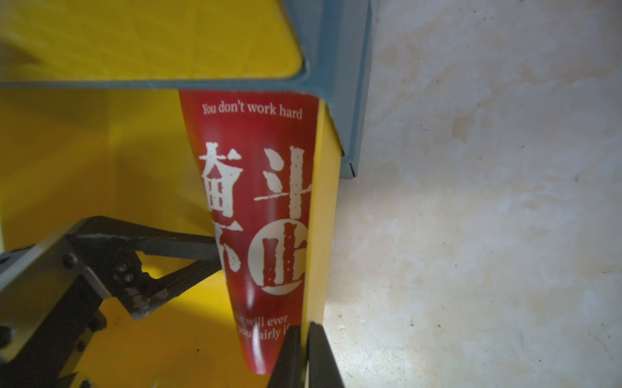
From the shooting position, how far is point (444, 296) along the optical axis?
7.00 inches

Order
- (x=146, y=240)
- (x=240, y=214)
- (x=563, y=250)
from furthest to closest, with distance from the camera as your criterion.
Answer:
(x=563, y=250) > (x=146, y=240) > (x=240, y=214)

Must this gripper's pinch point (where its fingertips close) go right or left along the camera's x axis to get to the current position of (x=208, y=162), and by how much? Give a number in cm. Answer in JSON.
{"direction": "left", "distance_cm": 3.8}

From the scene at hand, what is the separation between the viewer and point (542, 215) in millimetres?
161

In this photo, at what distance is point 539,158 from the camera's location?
162mm

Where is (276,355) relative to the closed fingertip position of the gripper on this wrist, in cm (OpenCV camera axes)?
(-1.5, 1.5, 0.7)

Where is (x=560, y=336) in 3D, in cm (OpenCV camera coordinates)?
(18.4, 8.8, 15.8)

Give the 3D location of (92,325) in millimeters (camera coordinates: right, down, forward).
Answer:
(-114, 59, 116)

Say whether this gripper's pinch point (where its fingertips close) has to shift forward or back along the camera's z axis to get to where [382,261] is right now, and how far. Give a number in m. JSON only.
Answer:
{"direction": "forward", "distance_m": 0.095}

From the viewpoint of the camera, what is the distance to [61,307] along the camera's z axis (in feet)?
0.31

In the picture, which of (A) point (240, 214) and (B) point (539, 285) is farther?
(B) point (539, 285)

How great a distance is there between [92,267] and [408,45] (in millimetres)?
262

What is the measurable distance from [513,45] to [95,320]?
32.6 cm

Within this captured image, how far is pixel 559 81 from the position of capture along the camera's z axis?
16.0cm

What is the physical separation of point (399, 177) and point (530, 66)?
0.12 meters

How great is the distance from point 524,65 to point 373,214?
0.503 ft

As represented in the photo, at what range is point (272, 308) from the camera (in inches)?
3.80

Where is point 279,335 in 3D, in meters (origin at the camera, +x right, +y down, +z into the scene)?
(-0.013, 0.056, 0.100)

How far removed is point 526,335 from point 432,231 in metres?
0.10

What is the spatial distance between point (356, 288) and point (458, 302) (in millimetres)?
81

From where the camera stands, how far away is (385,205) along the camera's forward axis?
19.0 cm

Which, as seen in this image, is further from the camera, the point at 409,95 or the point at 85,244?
the point at 409,95

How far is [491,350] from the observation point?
0.554 feet

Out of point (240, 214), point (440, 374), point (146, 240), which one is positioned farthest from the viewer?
point (440, 374)

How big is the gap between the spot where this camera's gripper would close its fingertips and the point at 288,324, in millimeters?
11

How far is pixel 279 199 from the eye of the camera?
86mm

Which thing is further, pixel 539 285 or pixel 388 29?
pixel 388 29
